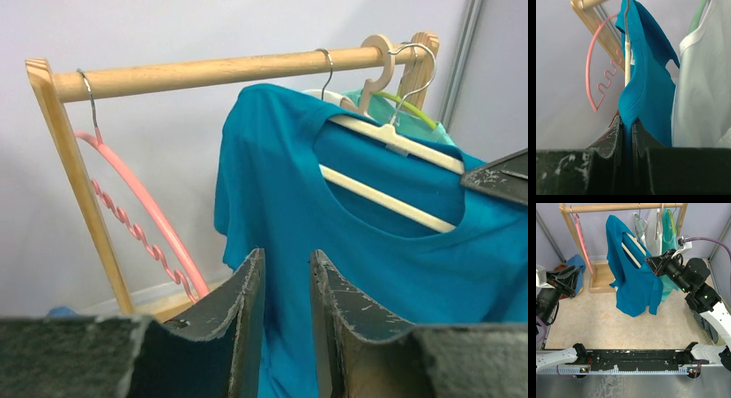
How far ahead of the fingertips is the rail at pixel (194, 72), measured along the gripper's pointing direction?
a) 15 centimeters
b) 8 centimeters
c) 28 centimeters
-> c
Lateral offset, tool tip to the rail at pixel (194, 72)?
a) right: 11 centimeters
b) left: 11 centimeters
-> b
